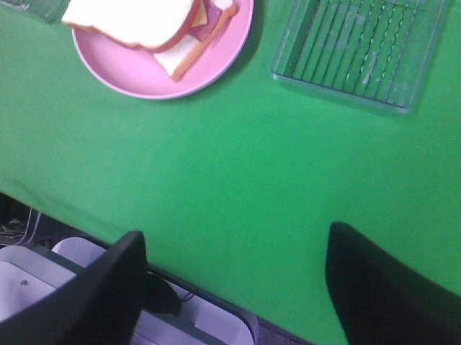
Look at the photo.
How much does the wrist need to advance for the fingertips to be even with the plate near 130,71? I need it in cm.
32 cm
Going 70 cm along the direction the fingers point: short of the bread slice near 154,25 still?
no
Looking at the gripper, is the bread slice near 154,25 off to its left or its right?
left
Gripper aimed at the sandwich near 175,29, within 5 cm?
no
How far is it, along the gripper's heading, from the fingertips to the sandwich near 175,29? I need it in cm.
29 cm
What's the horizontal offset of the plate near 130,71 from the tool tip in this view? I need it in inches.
4 in left
